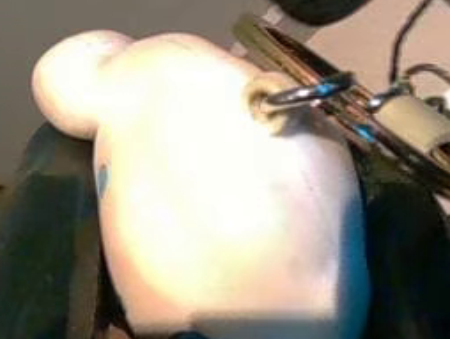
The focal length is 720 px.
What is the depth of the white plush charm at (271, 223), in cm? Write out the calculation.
Actual size: about 2.4 cm
Edges: (115, 288), (356, 188)
Size in the image = sqrt((356 - 115)^2 + (288 - 188)^2) = 261 px
Depth = focal length * actual size / size in the image = 720 * 2.4 / 261 = 6.6 cm
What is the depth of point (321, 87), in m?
0.072
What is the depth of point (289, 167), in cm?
6.5
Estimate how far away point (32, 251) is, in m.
0.063
